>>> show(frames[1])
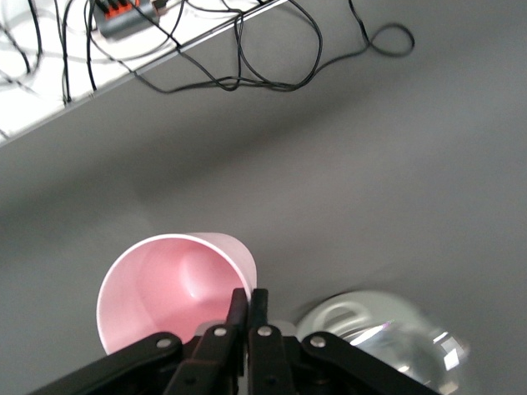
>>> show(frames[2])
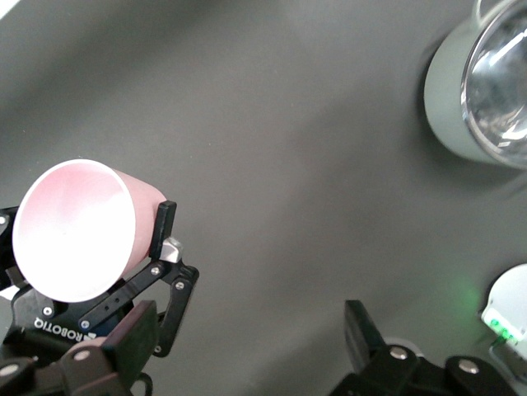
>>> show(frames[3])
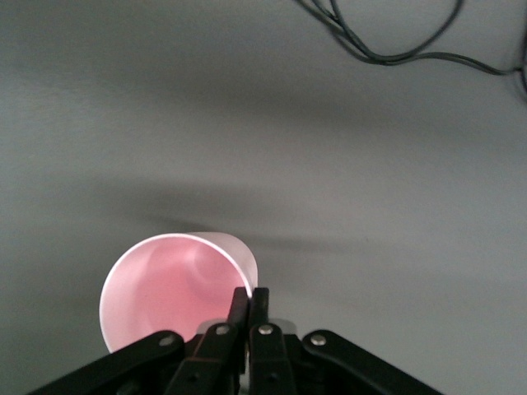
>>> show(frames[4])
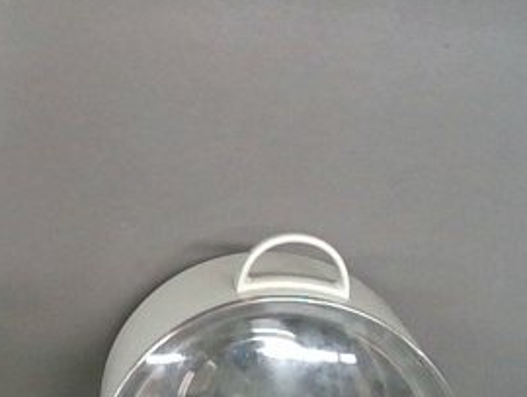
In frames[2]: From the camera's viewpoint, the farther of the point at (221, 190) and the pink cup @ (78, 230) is the point at (221, 190).
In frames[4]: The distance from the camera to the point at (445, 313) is 25.2 inches.
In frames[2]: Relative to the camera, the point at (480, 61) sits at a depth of 20.4 inches.
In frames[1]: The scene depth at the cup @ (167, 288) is 7.6 inches.
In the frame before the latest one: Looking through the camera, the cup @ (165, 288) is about 7.5 inches away.
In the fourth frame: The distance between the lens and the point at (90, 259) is 23.2 inches.
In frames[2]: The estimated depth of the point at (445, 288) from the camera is 25.7 inches.
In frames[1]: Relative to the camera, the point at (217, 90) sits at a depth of 20.6 inches.
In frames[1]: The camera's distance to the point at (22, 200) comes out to 21.3 inches.
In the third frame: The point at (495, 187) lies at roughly 12.0 inches from the camera.
